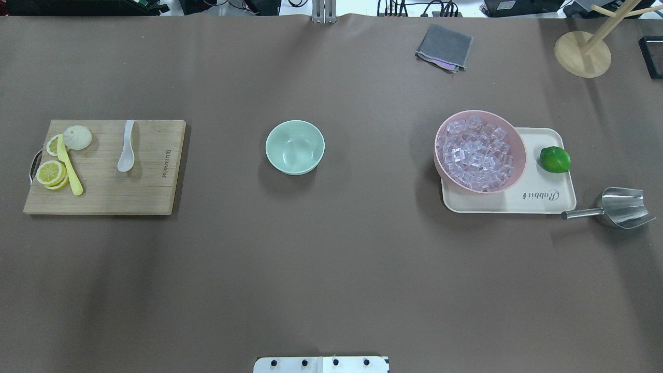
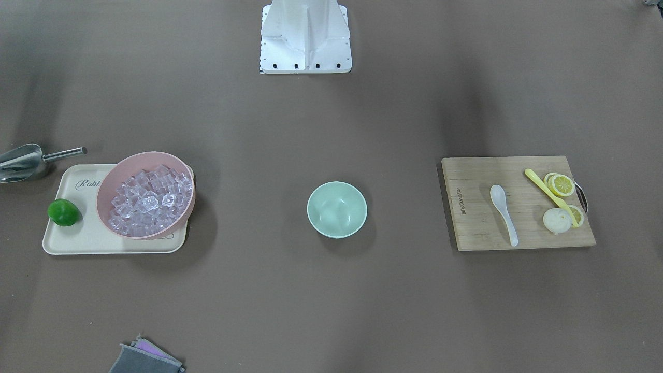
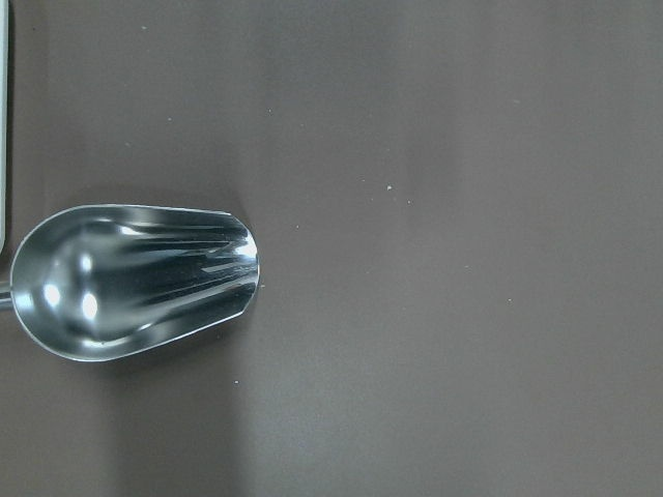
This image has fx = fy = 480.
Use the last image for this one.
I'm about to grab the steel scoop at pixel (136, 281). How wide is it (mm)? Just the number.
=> 97
